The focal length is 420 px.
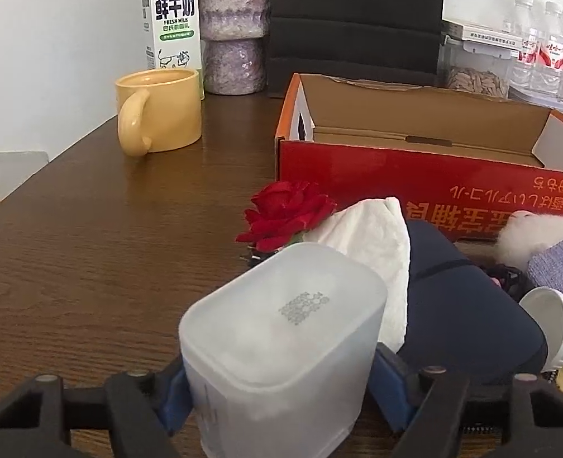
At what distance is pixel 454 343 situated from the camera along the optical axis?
6.13 inches

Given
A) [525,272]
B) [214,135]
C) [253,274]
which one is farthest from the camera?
[214,135]

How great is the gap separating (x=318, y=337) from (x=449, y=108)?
42.4 cm

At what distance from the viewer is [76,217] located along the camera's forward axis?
319 mm

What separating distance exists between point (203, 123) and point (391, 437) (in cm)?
44.5

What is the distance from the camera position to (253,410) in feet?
0.303

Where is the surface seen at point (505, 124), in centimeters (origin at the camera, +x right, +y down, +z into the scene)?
(27.3, -13.0, 44.7)

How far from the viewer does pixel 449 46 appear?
1.767 ft

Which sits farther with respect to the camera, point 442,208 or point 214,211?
point 214,211

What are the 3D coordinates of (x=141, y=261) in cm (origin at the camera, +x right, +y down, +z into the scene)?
(-9.5, 2.2, 26.9)

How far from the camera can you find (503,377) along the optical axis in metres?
0.139

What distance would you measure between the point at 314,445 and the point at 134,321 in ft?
0.456

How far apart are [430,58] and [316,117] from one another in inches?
9.19

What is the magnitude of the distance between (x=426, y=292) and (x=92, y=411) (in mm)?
149

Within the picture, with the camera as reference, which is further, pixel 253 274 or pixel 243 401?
pixel 253 274

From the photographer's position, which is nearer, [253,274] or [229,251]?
[253,274]

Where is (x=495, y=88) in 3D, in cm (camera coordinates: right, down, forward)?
(32.5, -21.8, 55.3)

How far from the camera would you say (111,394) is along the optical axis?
84 mm

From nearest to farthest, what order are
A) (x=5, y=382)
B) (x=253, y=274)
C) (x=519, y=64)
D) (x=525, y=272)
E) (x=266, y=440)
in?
(x=266, y=440)
(x=253, y=274)
(x=5, y=382)
(x=525, y=272)
(x=519, y=64)

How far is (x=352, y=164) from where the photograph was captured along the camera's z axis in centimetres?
26.0

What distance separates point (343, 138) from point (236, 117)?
15.5cm

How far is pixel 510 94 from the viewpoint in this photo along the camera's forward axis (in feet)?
1.898

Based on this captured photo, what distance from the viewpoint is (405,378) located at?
10.5 cm
